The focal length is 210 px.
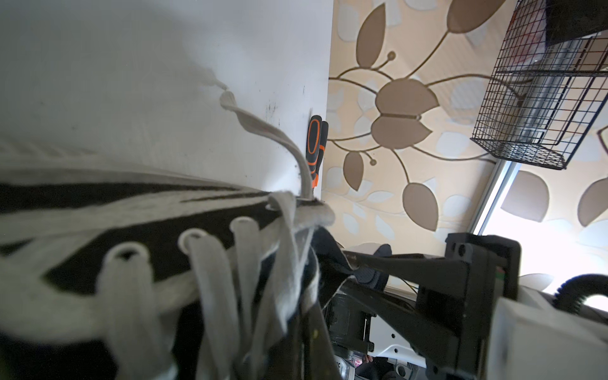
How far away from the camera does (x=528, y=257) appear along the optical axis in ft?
1.748

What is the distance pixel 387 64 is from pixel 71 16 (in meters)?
0.518

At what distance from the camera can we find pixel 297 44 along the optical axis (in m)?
0.257

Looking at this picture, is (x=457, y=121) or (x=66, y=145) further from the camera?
(x=457, y=121)

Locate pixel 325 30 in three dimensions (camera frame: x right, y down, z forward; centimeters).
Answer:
(3.8, -25.6, 36.3)

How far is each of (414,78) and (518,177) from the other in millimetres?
309

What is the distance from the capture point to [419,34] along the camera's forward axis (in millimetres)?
429

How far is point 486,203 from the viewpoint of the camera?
500mm

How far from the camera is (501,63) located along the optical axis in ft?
1.249

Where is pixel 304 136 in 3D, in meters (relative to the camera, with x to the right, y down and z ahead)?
(0.001, -0.079, 0.339)

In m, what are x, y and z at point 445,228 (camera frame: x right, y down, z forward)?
(0.388, 0.098, 0.580)

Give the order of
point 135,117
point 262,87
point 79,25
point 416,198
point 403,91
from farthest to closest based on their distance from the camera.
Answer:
point 416,198 > point 403,91 > point 262,87 > point 135,117 > point 79,25

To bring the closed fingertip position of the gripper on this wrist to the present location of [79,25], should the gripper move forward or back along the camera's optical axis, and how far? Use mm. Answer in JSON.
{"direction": "back", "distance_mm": 24}

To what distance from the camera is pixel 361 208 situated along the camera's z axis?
0.635m

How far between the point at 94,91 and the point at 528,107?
62.3 cm

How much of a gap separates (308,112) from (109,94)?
28.6 centimetres

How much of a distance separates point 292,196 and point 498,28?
0.544 m

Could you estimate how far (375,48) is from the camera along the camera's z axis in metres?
0.459

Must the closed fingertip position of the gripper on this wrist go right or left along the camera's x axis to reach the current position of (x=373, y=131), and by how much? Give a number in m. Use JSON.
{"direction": "right", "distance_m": 0.176}

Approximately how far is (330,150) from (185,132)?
19.43 inches

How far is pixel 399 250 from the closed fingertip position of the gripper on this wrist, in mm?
643

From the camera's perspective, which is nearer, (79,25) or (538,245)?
(79,25)

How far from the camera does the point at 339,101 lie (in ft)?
1.727

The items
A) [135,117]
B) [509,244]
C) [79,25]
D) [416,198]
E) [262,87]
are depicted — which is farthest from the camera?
[416,198]

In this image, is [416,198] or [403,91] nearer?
[403,91]

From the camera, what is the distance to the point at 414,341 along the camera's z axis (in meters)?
0.146

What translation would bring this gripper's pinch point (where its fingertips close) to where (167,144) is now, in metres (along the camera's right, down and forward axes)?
(-0.071, -0.072, 0.016)
